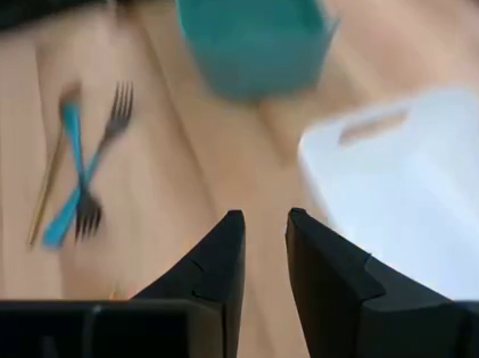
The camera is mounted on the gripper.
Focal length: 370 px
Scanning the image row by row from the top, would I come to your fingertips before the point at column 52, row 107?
No.

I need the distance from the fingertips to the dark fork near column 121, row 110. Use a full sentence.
The distance from the fingertips to the dark fork near column 121, row 110 is 31.7 cm.

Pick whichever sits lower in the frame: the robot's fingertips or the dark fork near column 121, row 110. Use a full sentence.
The robot's fingertips are lower in the frame.

